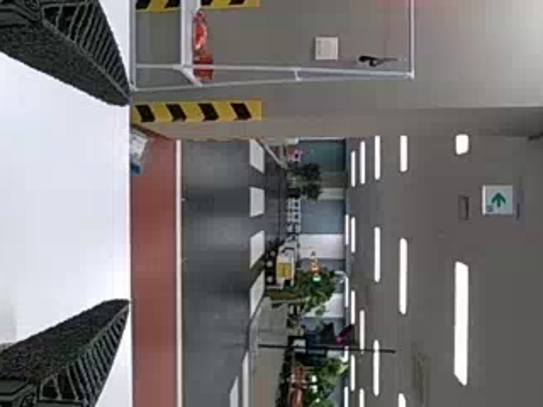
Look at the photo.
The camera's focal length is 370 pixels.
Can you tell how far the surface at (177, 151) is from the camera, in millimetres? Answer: 3182 mm
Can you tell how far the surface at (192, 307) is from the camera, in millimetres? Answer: 3587 mm
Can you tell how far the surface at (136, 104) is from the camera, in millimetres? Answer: 2130 mm
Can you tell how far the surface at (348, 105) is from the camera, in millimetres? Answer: 2001 mm
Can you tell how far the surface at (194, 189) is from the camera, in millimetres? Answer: 3656 mm
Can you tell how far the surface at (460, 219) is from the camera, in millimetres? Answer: 3916 mm
